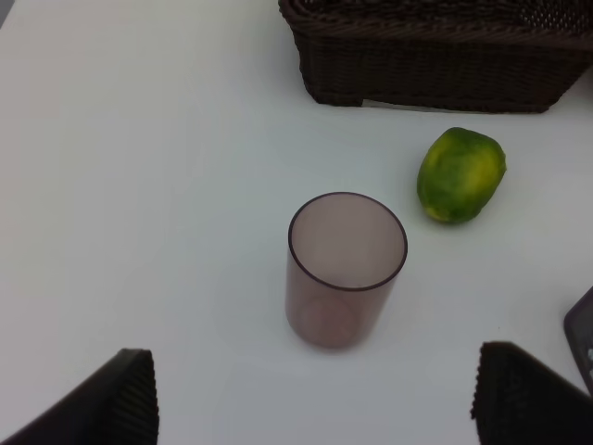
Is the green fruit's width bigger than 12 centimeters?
no
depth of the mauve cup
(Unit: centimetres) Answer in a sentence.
I'd estimate 38.7 centimeters.
